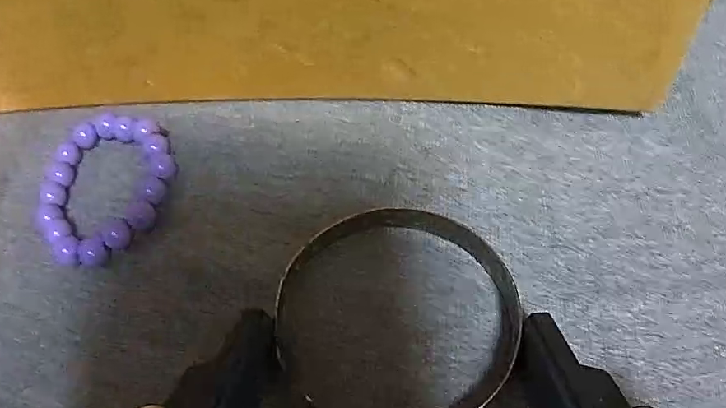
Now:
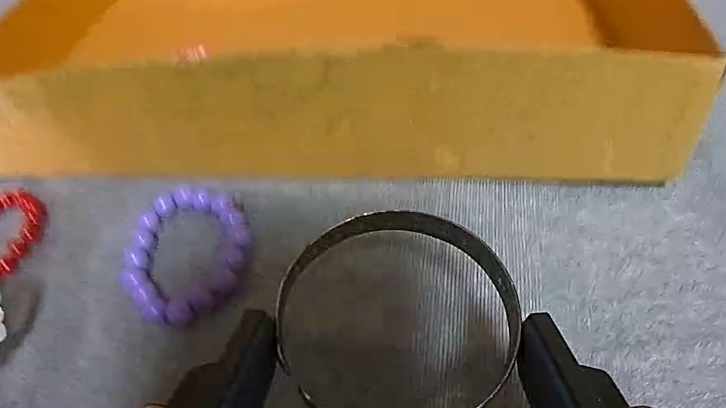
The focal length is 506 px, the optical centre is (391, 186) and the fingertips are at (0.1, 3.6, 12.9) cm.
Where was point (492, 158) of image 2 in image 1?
[448, 76]
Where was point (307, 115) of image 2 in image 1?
[239, 28]
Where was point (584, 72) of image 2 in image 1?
out of view
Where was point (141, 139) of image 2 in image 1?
[63, 65]
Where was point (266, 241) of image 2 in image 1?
[193, 173]
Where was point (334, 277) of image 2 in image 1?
[270, 211]
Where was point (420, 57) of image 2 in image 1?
out of view
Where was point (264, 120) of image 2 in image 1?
[191, 36]
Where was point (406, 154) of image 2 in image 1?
[350, 71]
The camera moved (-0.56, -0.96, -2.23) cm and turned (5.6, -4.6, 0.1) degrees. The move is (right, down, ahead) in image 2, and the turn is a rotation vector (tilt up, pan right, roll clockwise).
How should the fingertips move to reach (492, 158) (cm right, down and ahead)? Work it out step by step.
In image 1: (448, 76)
Lens distortion: small
Corrected for the turn = (448, 76) rotated by (-5.6, 4.6, -0.1) degrees = (488, 126)
Parallax in y = 126 - 158 = -32 px
Pixels from centre = 126 - 186 = -60 px
Depth = (focal length * move down - pixels from centre * move ahead) / parallax = (506 * (-0.96) - (-60) * (-2.23)) / (-32) = (-485.76 - 133.8) / (-32) = -619.56 / (-32) = 19.4 cm
Right of the camera = (x - centre x) * depth / focal length = (492 - 391) * 19.4 / 506 = 3.9 cm
Down from the camera = (y - centre y) * depth / focal length = (158 - 186) * 19.4 / 506 = -1.1 cm
Offset = (right, down, depth) - fingertips = (3.9, -1.1, 19.4) - (0.1, 3.6, 12.9) = (3.8, -4.7, 6.5) cm
Would closing now pinch that exact spot? no
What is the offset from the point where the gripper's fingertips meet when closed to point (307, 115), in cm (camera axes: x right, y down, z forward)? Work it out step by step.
In image 1: (239, 28)
Lens distortion: too large to triangulate
Depth by eye ≈ 17.6 cm
Right of the camera = (x - centre x) * depth / focal length = (307 - 391) * 17.6 / 506 = -2.9 cm
Down from the camera = (y - centre y) * depth / focal length = (115 - 186) * 17.6 / 506 = -2.5 cm
Offset = (right, down, depth) - fingertips = (-2.9, -2.5, 17.6) - (0.1, 3.6, 12.9) = (-3.0, -6.1, 4.7) cm
Would closing now pinch that exact spot? no
